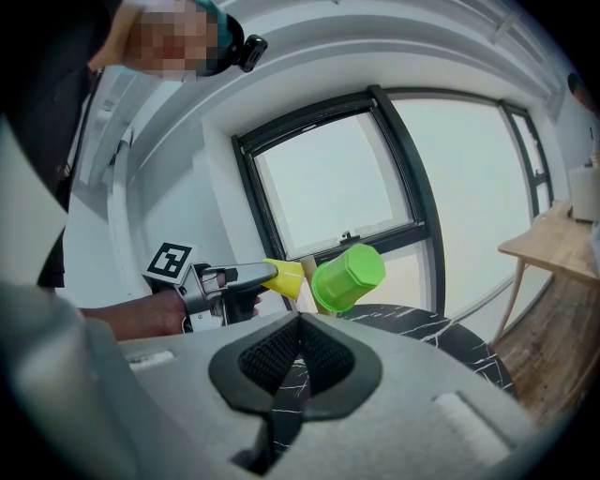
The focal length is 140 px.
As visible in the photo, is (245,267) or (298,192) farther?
(298,192)

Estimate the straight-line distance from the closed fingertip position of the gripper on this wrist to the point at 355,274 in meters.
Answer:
0.065

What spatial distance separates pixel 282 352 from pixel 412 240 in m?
0.852

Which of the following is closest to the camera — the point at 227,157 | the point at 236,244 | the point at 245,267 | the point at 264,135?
the point at 245,267

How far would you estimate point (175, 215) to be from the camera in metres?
0.576

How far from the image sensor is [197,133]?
1.582ft

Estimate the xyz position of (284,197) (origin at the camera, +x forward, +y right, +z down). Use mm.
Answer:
(825, -98, -268)

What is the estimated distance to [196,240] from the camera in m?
0.560

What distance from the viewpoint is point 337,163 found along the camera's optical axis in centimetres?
73.7

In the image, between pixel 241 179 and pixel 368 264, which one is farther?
pixel 241 179

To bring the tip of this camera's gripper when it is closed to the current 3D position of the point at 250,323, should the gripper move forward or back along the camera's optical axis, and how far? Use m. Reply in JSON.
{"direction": "back", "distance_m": 0.023}

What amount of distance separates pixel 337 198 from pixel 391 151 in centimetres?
41.7

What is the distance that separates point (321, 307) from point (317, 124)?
87.9 cm

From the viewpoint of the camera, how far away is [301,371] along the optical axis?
0.324 m

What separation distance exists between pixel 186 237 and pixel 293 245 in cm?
59.0

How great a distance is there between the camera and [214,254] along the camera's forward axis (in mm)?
545

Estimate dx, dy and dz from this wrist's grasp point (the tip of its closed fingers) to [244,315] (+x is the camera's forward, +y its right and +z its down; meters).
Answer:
(0.105, -0.087, 0.070)

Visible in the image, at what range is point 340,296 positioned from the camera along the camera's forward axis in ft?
0.486

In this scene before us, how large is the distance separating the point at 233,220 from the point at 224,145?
455 mm

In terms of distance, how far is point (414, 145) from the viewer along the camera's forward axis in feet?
1.762

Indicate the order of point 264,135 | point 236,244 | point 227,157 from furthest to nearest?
point 264,135 → point 227,157 → point 236,244

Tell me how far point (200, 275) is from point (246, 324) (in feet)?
0.448

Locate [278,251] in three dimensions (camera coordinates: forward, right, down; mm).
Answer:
(792, -124, 56)

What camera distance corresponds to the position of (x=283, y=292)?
219 millimetres

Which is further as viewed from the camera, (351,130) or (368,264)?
(351,130)

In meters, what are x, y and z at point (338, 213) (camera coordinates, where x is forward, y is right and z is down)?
(0.785, 0.218, -0.164)

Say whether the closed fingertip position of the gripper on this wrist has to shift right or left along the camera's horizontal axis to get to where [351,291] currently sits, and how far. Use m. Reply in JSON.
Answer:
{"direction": "right", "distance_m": 0.058}
